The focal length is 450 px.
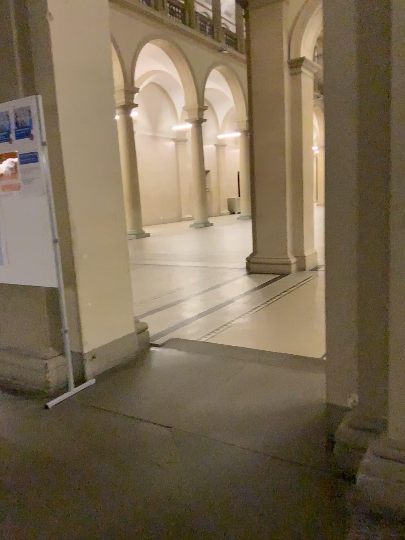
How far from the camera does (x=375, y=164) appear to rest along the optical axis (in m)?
1.83

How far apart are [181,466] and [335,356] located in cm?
92

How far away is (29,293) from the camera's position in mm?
3262

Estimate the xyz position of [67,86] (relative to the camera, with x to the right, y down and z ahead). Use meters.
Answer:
(-0.90, -1.19, 2.99)

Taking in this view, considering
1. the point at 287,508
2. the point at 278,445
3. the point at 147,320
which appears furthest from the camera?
the point at 147,320

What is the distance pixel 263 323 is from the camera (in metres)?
4.30

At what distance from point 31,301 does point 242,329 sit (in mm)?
1880

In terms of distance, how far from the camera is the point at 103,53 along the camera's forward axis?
10.4 feet

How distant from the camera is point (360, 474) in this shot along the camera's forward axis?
182cm

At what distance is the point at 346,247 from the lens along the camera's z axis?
6.78 ft

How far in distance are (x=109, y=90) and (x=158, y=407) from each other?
7.32 ft

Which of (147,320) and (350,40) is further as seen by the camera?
(147,320)

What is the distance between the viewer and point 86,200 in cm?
314

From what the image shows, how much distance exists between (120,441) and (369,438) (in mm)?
1252

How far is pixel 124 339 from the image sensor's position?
11.5 feet

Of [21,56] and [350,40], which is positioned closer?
[350,40]

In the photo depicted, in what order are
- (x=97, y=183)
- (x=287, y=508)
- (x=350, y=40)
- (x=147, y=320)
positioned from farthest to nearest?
(x=147, y=320), (x=97, y=183), (x=350, y=40), (x=287, y=508)

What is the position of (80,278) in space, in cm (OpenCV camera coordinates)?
(-85, 10, 312)

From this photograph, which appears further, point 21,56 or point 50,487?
point 21,56

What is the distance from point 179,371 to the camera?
3.30 m

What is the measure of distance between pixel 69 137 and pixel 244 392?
6.73 ft

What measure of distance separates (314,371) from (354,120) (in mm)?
1846

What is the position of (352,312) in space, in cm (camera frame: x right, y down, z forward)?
(70, 22, 208)
